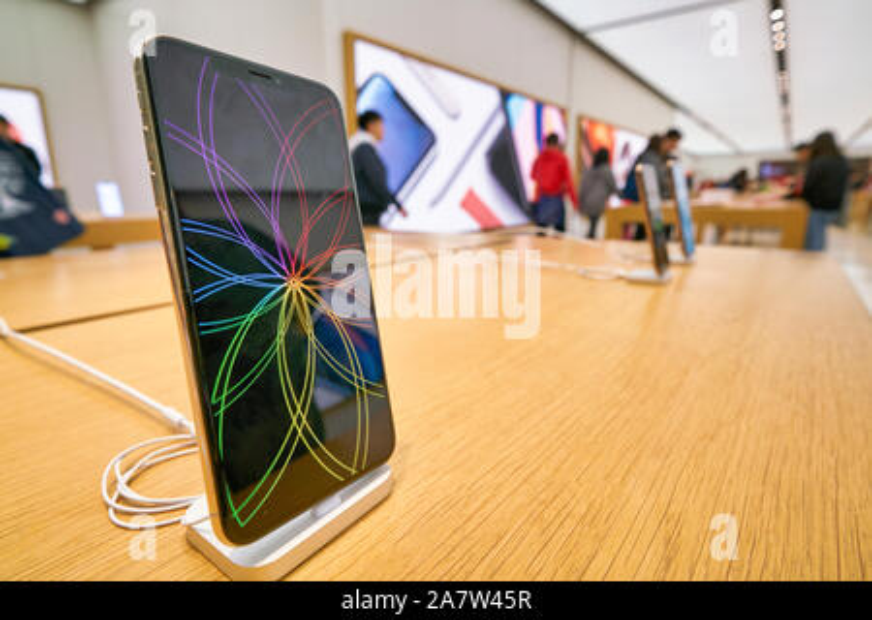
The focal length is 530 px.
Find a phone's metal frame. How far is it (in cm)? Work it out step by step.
Pixel: (181, 272)
Opposite edges: (161, 35), (247, 543)
Span in pixels = √((247 - 161)² + (543 - 35)²) = 515 px
Actual span ≈ 15.3 cm
Distance from the camera = focal length · actual span / span in pixels = 530 · 15.3 / 515 = 15.7 cm
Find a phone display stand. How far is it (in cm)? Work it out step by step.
Pixel: (289, 533)
Opposite edges: (206, 557), (390, 491)
Span in pixels = √((390 - 206)² + (557 - 491)²) = 195 px
Actual span ≈ 6.1 cm
Distance from the camera = focal length · actual span / span in pixels = 530 · 6.1 / 195 = 16.6 cm
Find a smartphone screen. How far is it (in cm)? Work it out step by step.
Pixel: (268, 283)
Opposite edges: (229, 59), (307, 508)
Span in pixels = √((307 - 229)² + (508 - 59)²) = 456 px
Actual span ≈ 14.6 cm
Distance from the camera = focal length · actual span / span in pixels = 530 · 14.6 / 456 = 17.0 cm
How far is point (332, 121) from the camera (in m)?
0.189
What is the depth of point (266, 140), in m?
0.175
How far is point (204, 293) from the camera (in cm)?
16.2
